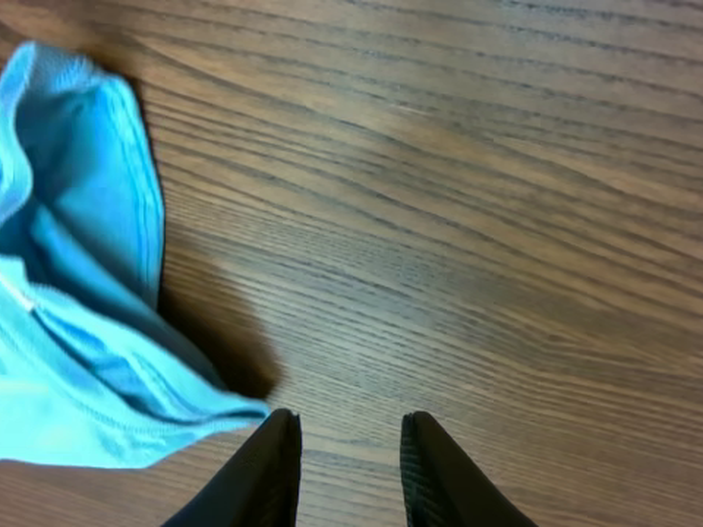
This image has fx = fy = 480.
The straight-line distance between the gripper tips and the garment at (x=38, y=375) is 20.0 cm.
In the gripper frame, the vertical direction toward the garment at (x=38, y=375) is down.
